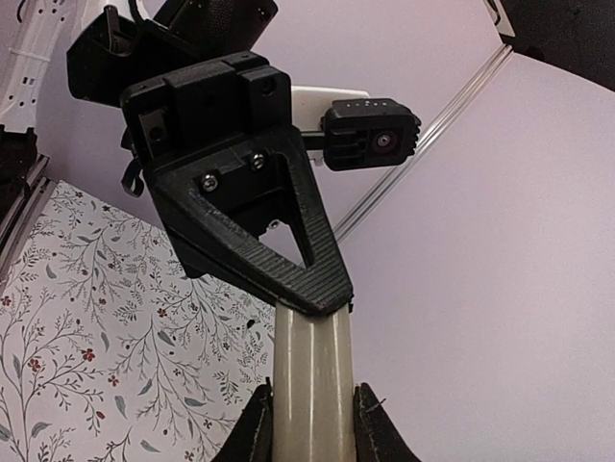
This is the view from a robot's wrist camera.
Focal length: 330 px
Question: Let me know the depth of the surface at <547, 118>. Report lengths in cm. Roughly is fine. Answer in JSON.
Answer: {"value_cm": 61}

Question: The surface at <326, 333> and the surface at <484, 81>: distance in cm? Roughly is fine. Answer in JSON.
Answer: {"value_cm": 93}

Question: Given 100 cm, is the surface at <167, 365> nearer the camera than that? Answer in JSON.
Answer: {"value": true}

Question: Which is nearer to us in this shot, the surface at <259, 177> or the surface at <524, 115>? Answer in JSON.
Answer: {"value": "surface at <259, 177>"}

